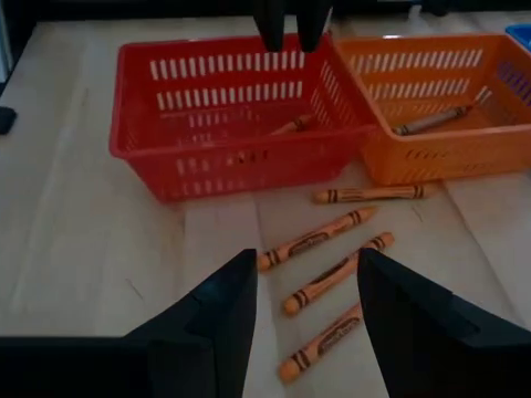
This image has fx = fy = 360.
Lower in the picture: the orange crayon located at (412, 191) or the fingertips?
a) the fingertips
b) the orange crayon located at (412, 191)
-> a)
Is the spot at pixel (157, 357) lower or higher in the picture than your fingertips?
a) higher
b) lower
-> b)
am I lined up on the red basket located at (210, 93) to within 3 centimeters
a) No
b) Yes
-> a)
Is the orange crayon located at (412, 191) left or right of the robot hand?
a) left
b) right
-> b)
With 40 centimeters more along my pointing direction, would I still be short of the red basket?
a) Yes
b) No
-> b)
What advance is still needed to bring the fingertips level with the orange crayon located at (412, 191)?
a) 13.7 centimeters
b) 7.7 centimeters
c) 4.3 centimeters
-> a)
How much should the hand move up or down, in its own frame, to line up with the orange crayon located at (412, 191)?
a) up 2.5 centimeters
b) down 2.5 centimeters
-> b)
